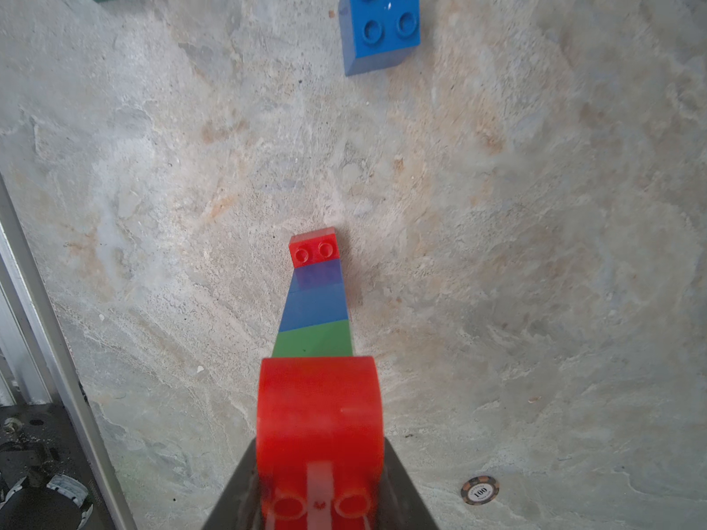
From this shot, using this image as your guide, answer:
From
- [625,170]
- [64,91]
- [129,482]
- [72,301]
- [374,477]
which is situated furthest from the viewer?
[129,482]

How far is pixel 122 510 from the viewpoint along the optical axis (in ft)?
0.84

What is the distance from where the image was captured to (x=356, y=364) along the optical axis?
82 millimetres

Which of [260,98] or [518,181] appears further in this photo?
[518,181]

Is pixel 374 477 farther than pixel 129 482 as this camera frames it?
No

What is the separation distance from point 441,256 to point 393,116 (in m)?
0.10

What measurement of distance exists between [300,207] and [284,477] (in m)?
0.16

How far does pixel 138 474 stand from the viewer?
26.0cm

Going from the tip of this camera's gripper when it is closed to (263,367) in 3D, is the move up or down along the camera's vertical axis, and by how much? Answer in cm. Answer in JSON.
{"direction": "up", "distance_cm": 2.8}

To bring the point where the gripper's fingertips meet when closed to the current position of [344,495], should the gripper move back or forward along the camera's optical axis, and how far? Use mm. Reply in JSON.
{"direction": "back", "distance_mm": 22}

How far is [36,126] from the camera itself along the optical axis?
0.17 meters

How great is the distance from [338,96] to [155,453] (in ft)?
1.07

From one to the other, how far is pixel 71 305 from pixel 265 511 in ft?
0.78

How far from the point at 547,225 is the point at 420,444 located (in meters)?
0.21

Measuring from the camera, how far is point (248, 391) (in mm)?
249

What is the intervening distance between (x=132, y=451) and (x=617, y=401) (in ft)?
1.53

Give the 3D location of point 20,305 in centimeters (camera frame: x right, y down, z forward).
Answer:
(-25.2, 2.8, 19.5)

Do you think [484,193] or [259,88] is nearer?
[259,88]

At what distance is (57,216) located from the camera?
0.600 ft

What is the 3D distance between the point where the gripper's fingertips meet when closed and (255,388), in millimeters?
180

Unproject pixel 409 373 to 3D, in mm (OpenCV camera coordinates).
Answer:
(48, 90, 268)

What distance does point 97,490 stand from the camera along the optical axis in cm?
24.3

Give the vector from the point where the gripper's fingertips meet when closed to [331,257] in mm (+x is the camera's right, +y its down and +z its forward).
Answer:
(-5, -58, 108)

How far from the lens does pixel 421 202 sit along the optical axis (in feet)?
0.72

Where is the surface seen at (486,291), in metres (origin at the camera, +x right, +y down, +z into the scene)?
(0.105, 0.020, 0.253)

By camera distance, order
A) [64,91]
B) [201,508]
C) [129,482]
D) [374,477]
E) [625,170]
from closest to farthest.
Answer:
[374,477] → [64,91] → [625,170] → [129,482] → [201,508]

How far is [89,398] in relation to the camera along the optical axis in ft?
0.75
